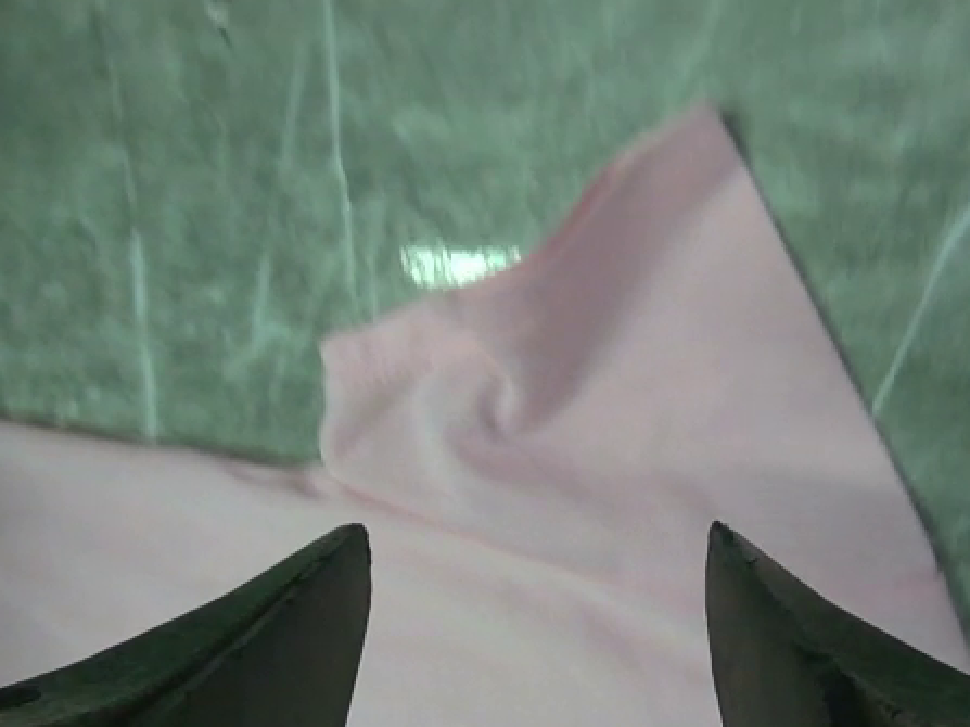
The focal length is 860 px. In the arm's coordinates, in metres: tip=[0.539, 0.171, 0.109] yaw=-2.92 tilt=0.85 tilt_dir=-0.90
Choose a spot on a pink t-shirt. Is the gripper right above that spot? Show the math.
Pink t-shirt: at (543, 428)
Going straight down, the gripper lands at: (696, 468)
Offset right in the image ~ -0.046 m
Offset up in the image ~ 0.008 m
Image right, in the arm's axes = (cos(yaw), sin(yaw)) = (cos(-2.92), sin(-2.92)) = (-0.976, -0.220)
Image up, in the arm's axes = (-sin(yaw), cos(yaw)) = (0.220, -0.976)
Move = offset right * image right + offset up * image up = -0.046 * (-0.976, -0.220) + 0.008 * (0.220, -0.976) = (0.047, 0.002) m
Target = tip + move = (0.539, 0.171) + (0.047, 0.002) = (0.586, 0.173) m
Length of the move = sqrt(0.047**2 + 0.002**2) = 0.047 m
Lined up (within 0.02 m)? 0.047 >= 0.02, so no
